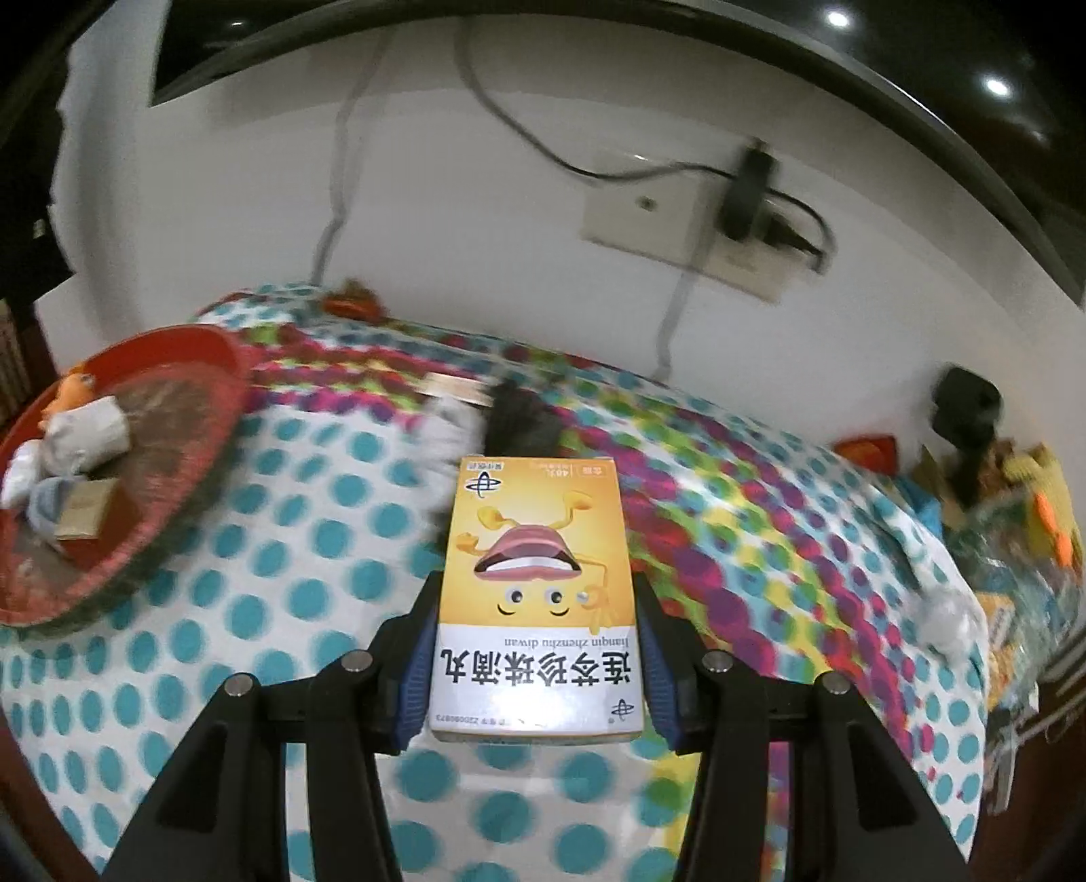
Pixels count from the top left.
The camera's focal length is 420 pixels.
> How wide is the yellow medicine box where the fingers would close on it (inches)?
2.0
> Tell me how far into the scene the yellow medicine box sits, measured from the camera. (in inches)
4.0
> Roughly how far is the dotted counter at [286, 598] from the yellow medicine box at [537, 598] in the actual scene (inches)?
5.9
